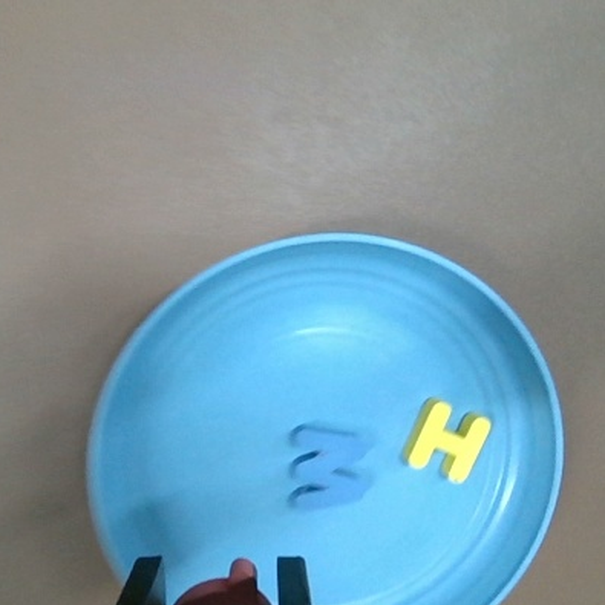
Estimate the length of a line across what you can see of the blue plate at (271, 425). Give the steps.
Actual size ≈ 19.4 cm
Edges: (108, 378), (558, 486)
Apparent size = √((558 − 108)² + (486 − 378)²) = 463 px
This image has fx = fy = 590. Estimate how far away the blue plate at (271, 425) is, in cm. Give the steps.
Distance = focal length × actual size ÷ apparent size = 590 × 19.4 ÷ 463 = 24.7 cm
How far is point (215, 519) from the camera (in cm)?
26.6
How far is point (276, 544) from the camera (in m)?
0.271
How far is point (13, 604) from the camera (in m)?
0.280
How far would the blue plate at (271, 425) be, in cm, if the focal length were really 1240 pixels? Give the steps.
Distance = focal length × actual size ÷ apparent size = 1240 × 19.4 ÷ 463 = 52.0 cm
